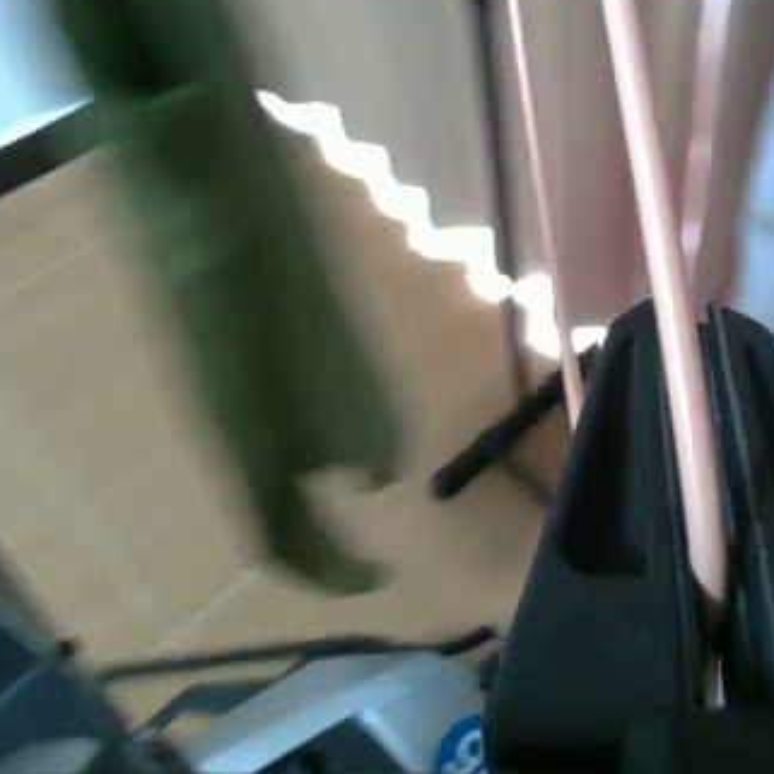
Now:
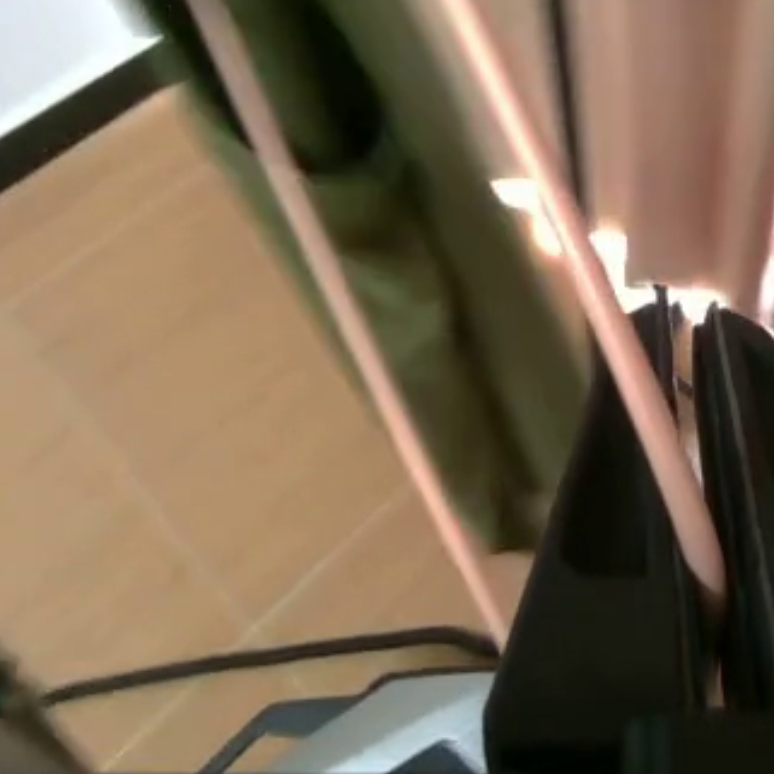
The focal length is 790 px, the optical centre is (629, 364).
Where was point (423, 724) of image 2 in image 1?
[334, 701]
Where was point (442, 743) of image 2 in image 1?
[352, 717]
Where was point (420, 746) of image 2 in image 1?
[332, 720]
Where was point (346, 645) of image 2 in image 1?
[265, 649]
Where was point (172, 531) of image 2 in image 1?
[100, 541]
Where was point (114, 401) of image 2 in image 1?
[51, 418]
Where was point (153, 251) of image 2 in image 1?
[102, 280]
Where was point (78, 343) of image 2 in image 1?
[19, 363]
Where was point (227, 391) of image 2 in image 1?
[166, 411]
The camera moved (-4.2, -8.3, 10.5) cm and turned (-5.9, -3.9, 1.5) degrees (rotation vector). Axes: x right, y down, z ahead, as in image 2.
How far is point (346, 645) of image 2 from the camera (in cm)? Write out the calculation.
In image 1: (265, 649)
Lens distortion: small
Corrected for the turn = (265, 649) rotated by (5.9, 3.9, -1.5) degrees = (344, 562)
Disparity in y = 562 - 645 = -83 px
Pixels from centre = 562 - 364 = 198 px
Depth = (focal length · move down - pixels from centre · move ahead) / disparity = (790 · (-8.3) - 198 · 10.5) / (-83) = (-6557 - 2079) / (-83) = -8636 / (-83) = 104.0 cm
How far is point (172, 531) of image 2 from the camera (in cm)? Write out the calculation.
In image 1: (100, 541)
Lens distortion: small
Corrected for the turn = (100, 541) rotated by (5.9, 3.9, -1.5) degrees = (186, 464)
Disparity in y = 464 - 531 = -67 px
Pixels from centre = 464 - 364 = 100 px
Depth = (focal length · move down - pixels from centre · move ahead) / disparity = (790 · (-8.3) - 100 · 10.5) / (-67) = (-6557 - 1050) / (-67) = -7607 / (-67) = 113.5 cm
